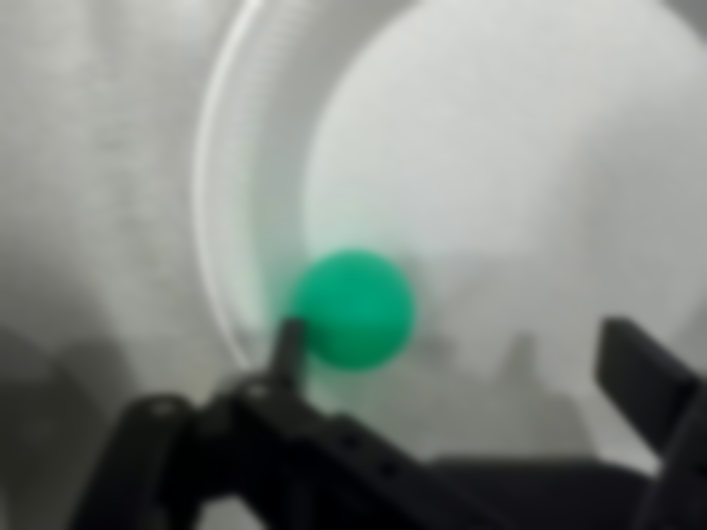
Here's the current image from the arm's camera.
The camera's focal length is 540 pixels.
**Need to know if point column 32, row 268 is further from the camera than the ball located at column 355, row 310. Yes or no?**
yes

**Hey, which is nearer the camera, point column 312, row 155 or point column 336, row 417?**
point column 336, row 417

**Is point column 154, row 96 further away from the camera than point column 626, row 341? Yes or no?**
yes

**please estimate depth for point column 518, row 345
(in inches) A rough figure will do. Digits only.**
8

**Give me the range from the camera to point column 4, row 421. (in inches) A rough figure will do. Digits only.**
8

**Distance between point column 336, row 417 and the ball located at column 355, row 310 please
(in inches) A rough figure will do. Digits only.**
3

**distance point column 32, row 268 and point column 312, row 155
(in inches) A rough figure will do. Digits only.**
4

